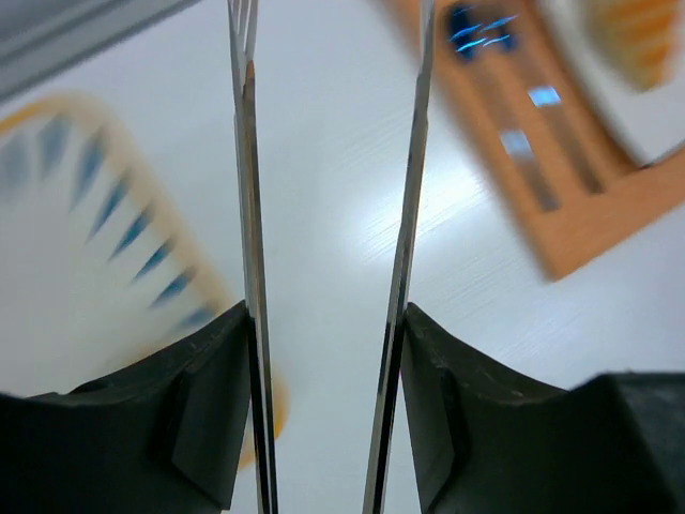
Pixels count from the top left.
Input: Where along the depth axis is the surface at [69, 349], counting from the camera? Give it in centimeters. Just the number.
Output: 35.9
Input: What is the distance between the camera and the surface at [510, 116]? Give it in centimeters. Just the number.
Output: 38.9
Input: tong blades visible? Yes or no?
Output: Yes.
